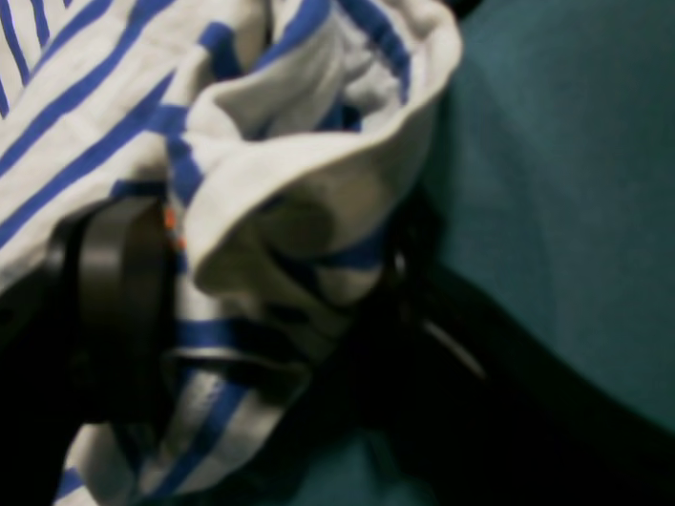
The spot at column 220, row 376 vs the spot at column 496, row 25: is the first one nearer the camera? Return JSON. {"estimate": true}
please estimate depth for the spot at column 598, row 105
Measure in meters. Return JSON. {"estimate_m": 0.105}
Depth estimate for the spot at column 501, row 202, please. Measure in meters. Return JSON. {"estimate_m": 0.111}
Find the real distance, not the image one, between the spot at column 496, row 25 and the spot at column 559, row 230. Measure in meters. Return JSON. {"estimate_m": 0.044}
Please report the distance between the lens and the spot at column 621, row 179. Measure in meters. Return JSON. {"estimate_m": 0.103}
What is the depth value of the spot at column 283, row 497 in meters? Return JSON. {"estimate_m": 0.123}
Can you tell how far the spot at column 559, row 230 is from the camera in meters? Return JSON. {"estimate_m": 0.106}
